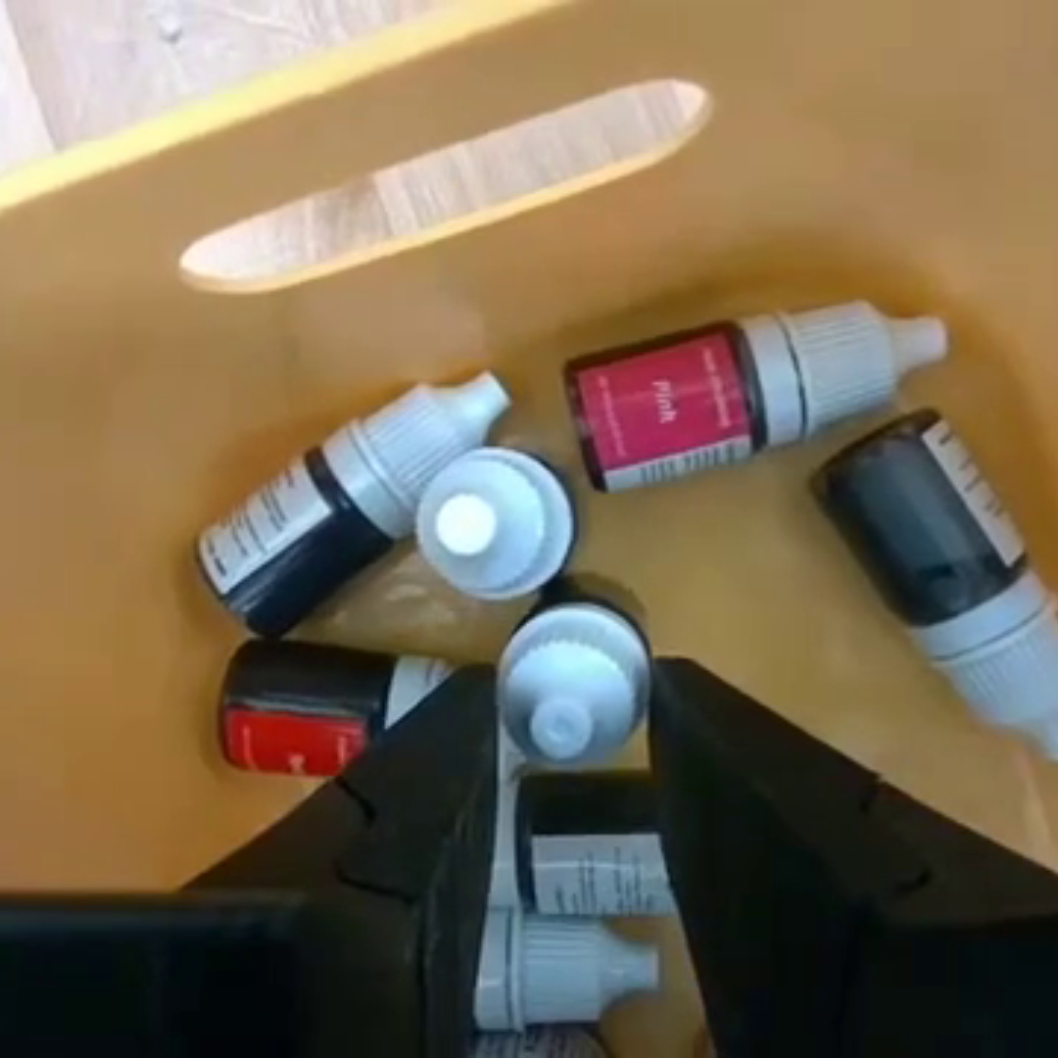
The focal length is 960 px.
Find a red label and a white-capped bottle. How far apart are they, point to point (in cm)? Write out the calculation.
Red label: pixel (659, 398), depth ~ 12.2 cm
White-capped bottle: pixel (315, 527), depth ~ 13.0 cm
Difference in the image plane ~ 4.8 cm
Depth difference = 13.0 - 12.2 = 0.8 cm
Straight-line distance = sqrt(difference in the image plane**2 + depth difference**2) = sqrt(4.8**2 + 0.8**2) = 4.9 cm
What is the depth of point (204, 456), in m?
0.131
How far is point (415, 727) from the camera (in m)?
0.084
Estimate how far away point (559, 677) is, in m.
0.104
